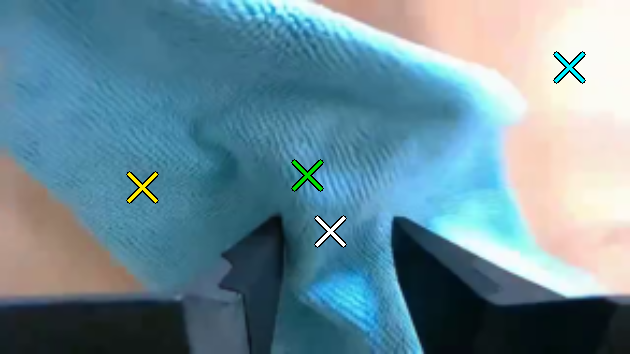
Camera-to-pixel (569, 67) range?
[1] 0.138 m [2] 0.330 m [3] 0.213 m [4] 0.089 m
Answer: 1
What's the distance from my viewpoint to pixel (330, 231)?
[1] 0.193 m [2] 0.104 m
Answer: 2
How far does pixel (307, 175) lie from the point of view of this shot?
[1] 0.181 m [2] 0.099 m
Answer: 2
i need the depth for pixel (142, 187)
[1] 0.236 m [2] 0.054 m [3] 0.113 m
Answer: 3
